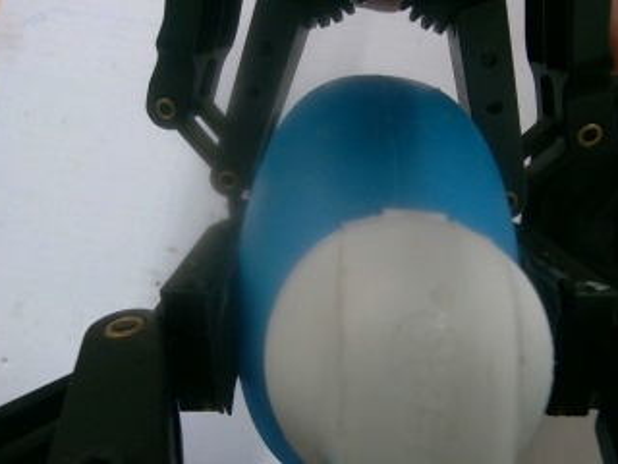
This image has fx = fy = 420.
range to point 493,84 (centimetres):
9
point 196,217 z-depth (centimetres):
37
point 132,244 depth estimate (centimetres):
37
